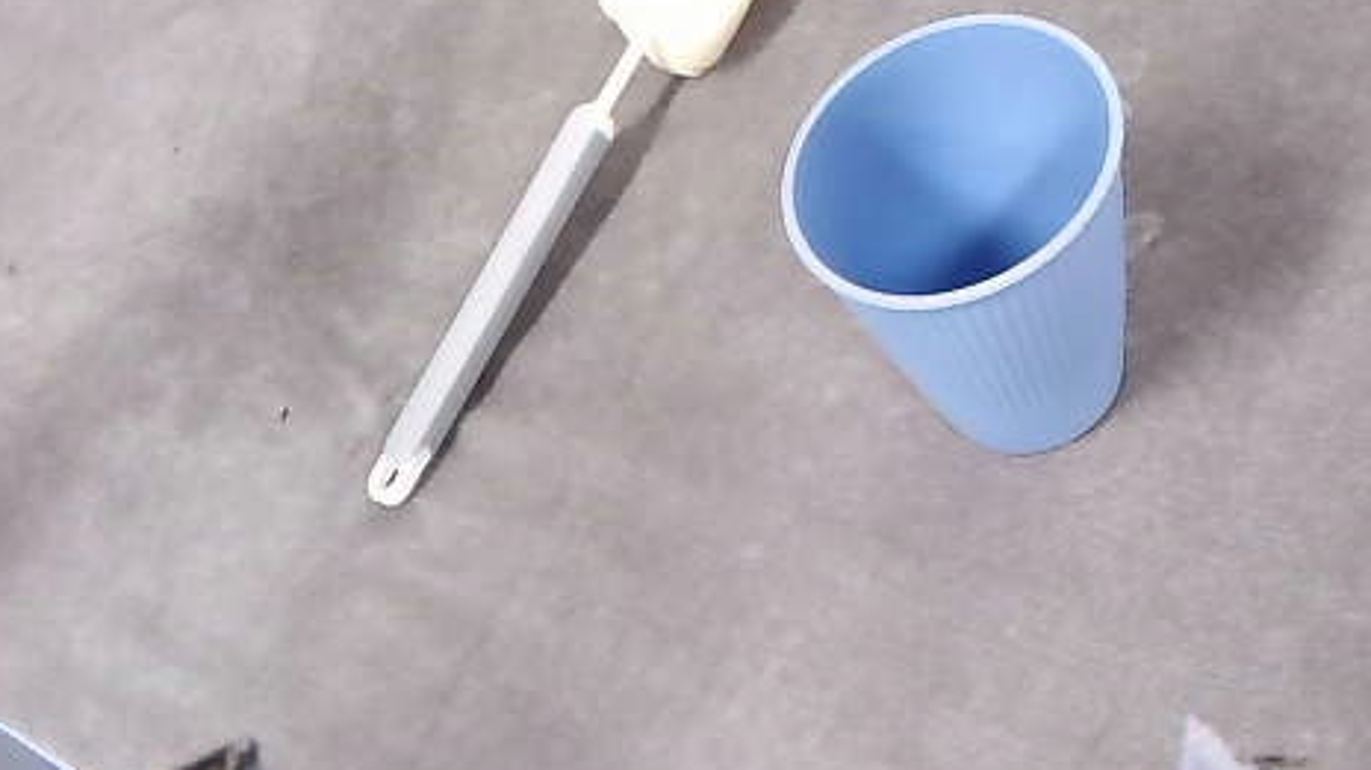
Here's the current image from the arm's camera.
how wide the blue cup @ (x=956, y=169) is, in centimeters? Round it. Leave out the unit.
8
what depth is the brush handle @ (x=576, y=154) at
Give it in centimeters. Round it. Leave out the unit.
49
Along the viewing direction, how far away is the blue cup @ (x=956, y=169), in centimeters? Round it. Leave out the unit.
37
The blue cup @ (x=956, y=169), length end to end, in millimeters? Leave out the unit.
112
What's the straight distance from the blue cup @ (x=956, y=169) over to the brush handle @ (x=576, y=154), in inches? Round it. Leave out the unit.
7
